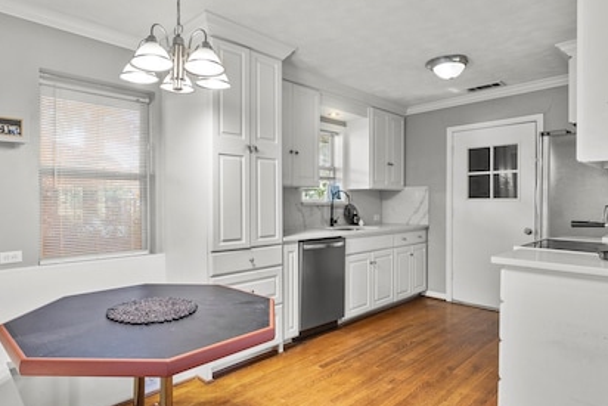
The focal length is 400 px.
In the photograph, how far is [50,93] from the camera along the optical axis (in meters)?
2.41

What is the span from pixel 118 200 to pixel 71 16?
1242mm

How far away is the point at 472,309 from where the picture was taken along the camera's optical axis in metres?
4.65

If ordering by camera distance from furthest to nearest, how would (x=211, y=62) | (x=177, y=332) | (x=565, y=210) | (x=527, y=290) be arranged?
(x=565, y=210), (x=527, y=290), (x=211, y=62), (x=177, y=332)

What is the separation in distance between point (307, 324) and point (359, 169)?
6.63 ft

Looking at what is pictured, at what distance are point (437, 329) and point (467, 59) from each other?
2448mm

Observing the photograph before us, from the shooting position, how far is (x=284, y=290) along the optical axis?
3.28 meters

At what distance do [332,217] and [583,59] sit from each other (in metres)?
3.03

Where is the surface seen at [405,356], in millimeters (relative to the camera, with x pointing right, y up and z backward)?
(769, -1204, -3248)

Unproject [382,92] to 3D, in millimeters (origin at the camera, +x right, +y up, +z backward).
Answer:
(855, 1250, -4586)

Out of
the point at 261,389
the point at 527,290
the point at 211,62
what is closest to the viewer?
the point at 211,62

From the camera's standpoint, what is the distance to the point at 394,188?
5.16 meters

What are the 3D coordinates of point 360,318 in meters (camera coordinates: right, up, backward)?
(0.55, -1.18, -4.20)

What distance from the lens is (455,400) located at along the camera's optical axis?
258 centimetres

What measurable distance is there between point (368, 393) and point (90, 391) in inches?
66.7

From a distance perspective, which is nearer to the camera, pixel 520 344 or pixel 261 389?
pixel 520 344

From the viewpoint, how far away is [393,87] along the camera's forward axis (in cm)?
443

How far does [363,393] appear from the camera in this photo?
2.61 meters

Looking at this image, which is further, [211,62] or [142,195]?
[142,195]

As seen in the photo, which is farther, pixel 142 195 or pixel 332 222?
pixel 332 222

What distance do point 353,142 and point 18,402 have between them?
13.3 feet

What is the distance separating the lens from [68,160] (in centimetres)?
249

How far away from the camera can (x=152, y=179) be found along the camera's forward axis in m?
2.92
